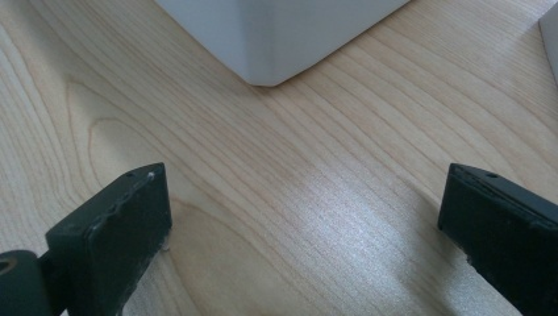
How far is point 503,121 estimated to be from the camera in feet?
0.381

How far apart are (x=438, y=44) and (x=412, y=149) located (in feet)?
0.205

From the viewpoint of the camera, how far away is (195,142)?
0.371ft

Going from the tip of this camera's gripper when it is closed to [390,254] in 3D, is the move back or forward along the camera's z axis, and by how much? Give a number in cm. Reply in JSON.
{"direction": "back", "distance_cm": 1.9}

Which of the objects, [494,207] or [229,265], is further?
[229,265]

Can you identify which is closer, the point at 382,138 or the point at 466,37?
the point at 382,138

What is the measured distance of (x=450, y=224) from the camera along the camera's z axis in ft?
0.264

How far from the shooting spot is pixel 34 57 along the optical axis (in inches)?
5.33

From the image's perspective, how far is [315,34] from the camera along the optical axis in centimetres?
9.8

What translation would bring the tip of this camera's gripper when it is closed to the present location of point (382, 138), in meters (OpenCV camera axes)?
(0.032, -0.014, 0.000)

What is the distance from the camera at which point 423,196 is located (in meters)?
0.102

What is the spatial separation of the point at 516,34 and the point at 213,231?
0.549 ft

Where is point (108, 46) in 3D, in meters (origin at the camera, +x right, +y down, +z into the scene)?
(-0.082, -0.054, 0.138)

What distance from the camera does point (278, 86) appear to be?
125mm

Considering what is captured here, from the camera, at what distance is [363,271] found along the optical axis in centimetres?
9.1

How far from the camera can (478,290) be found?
0.088m

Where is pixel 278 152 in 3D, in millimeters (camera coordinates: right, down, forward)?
(0, -2, 111)

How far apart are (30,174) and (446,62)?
0.180m

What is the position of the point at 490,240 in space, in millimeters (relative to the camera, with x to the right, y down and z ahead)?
(51, 20, 68)

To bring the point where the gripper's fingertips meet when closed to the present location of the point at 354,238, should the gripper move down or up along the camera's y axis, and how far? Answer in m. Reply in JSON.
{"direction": "down", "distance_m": 0.021}

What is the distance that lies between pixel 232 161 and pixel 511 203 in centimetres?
8.4

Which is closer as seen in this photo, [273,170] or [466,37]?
[273,170]

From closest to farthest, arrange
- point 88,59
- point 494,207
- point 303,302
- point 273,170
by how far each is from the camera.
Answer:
point 494,207, point 303,302, point 273,170, point 88,59

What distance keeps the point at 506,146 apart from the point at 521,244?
6.6 cm

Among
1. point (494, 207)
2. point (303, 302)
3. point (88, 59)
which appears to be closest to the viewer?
point (494, 207)

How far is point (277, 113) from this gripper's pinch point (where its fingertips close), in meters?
0.027

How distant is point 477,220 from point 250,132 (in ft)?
0.260
